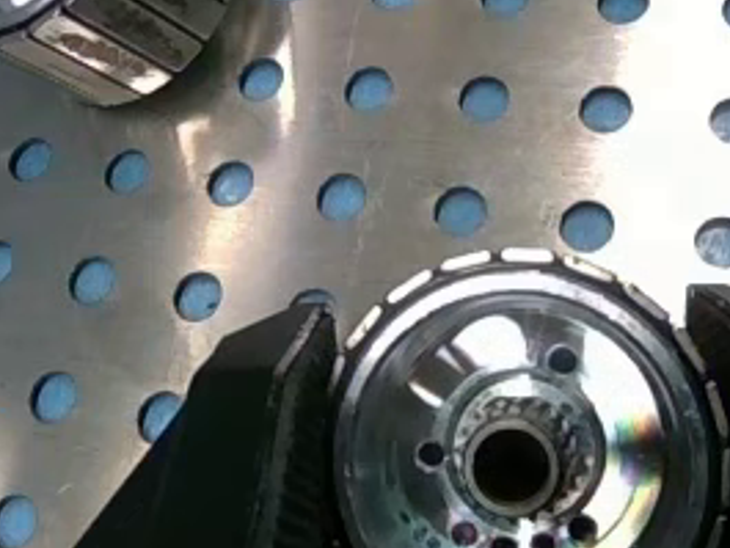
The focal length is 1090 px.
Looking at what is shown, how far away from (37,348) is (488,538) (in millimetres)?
73

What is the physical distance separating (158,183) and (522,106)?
1.97 inches

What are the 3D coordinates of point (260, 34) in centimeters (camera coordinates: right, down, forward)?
(-1.5, -3.4, 15.0)

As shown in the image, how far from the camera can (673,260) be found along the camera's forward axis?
0.122 m

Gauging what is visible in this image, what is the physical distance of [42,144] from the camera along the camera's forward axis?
157 millimetres

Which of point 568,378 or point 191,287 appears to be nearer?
point 568,378

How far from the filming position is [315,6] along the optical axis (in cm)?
14.9

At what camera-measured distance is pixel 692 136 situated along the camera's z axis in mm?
128

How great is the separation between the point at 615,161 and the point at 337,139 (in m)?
0.036

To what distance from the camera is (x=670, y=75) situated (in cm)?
13.1

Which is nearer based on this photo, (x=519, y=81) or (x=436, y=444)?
(x=436, y=444)

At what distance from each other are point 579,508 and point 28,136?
0.320 feet

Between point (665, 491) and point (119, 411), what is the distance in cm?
7.0

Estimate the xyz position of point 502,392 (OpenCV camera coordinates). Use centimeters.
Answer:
(1.3, 1.1, 10.6)

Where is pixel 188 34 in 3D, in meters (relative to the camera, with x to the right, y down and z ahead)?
(-0.023, -0.032, 0.144)

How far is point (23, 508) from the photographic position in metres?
0.139

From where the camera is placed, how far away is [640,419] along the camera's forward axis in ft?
0.334

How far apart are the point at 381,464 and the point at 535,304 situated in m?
0.022

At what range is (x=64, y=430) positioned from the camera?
0.139 m

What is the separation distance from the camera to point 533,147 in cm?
13.3

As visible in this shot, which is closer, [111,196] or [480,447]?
[480,447]
